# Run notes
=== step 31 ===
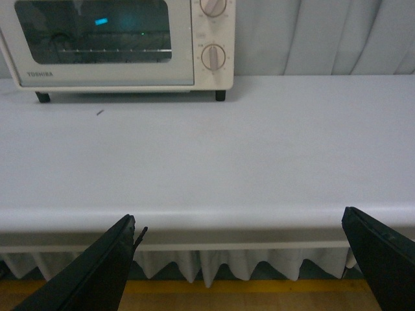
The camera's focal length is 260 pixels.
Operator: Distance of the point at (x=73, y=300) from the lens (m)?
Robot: Approx. 0.062 metres
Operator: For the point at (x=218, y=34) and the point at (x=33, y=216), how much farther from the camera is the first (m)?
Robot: Approx. 0.150 metres
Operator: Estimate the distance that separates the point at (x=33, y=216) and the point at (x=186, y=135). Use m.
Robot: Approx. 0.199 metres
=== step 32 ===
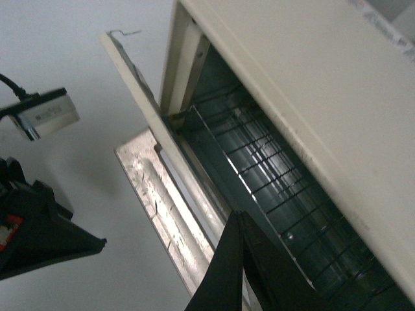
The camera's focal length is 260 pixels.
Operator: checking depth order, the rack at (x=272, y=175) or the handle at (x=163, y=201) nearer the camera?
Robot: The handle
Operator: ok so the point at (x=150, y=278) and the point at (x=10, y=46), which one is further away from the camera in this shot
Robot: The point at (x=10, y=46)
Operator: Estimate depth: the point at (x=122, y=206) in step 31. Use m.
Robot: Approx. 0.241 metres
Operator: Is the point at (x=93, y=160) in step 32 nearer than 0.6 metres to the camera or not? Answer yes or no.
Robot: Yes
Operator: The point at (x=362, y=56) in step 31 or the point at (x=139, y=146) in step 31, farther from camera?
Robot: The point at (x=362, y=56) in step 31
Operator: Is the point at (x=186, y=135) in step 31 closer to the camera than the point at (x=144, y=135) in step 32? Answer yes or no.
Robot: No
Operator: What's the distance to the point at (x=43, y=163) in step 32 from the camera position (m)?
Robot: Approx. 0.308 metres
